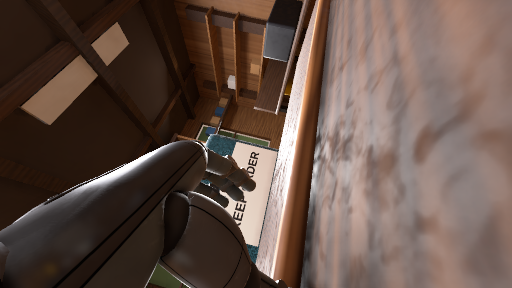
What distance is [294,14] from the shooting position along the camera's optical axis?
218.6 cm

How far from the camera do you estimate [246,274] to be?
0.308ft

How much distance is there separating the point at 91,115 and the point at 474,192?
2967 mm

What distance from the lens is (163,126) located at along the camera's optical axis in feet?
12.238

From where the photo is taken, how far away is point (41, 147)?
5.874 ft

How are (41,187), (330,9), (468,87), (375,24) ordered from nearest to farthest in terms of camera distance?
(468,87), (375,24), (330,9), (41,187)

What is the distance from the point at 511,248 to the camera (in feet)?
0.199

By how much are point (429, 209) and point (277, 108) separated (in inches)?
106.57

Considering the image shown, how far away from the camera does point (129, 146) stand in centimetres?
293.9

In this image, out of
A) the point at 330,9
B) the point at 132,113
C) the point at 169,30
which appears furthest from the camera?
the point at 169,30

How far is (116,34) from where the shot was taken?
7.074 ft

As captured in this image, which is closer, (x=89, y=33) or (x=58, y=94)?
(x=58, y=94)

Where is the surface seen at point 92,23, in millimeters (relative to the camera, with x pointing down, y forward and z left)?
(-1223, 1888, 1659)

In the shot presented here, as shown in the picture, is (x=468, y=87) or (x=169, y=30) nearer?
(x=468, y=87)

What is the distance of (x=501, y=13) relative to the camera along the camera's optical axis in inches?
3.19

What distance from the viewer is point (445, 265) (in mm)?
79

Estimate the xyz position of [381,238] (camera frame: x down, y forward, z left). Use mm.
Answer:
(60, 119, -80)

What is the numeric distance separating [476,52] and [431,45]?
0.035 meters

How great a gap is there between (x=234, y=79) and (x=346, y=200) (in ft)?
13.780

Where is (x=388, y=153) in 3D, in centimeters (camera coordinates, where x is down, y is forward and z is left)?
(0.7, 13.2, -9.4)

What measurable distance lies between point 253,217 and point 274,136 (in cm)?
377.7

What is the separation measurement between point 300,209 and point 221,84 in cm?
450.8

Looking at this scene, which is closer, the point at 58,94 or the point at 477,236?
the point at 477,236
